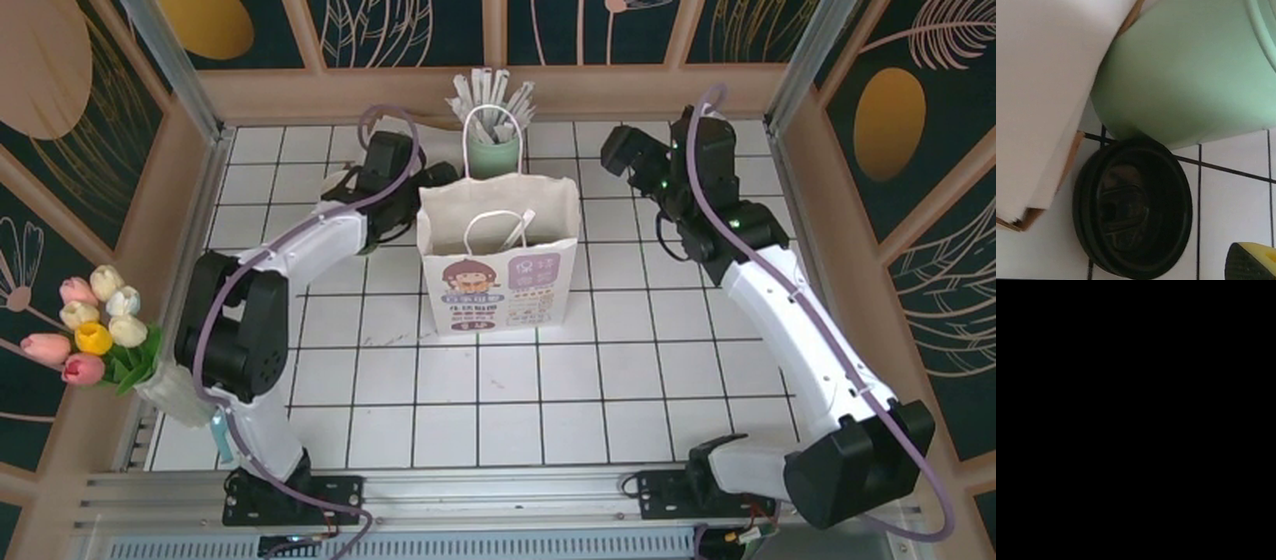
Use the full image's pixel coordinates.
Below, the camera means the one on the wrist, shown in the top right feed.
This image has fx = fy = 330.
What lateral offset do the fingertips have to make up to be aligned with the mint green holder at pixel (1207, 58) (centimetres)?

right: 5.2 centimetres

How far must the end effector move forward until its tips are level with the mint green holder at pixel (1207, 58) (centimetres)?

about 9.1 centimetres

